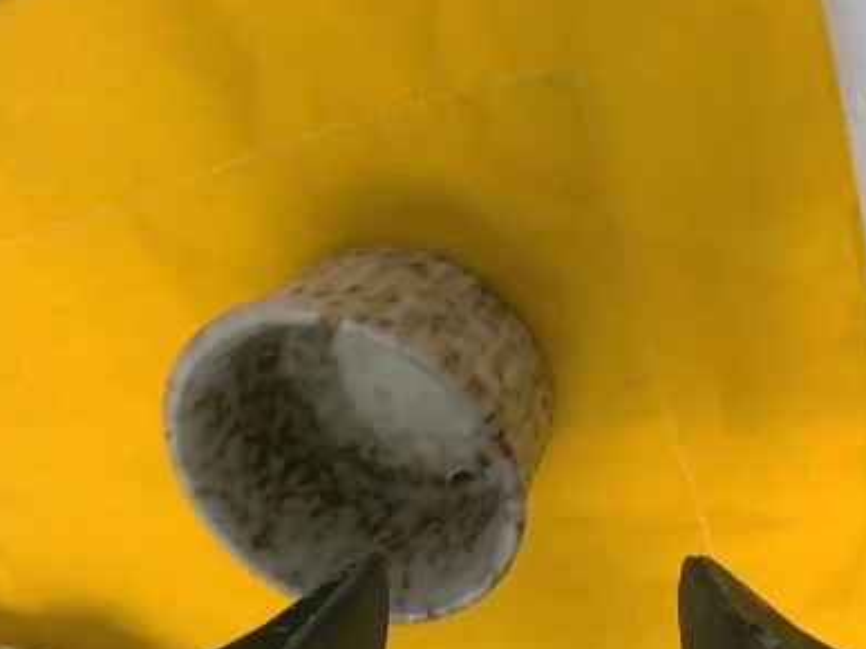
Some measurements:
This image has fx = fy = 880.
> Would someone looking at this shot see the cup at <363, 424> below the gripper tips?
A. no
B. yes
A.
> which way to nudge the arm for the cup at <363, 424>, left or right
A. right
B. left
B.
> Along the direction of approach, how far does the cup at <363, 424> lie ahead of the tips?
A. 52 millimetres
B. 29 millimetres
A.
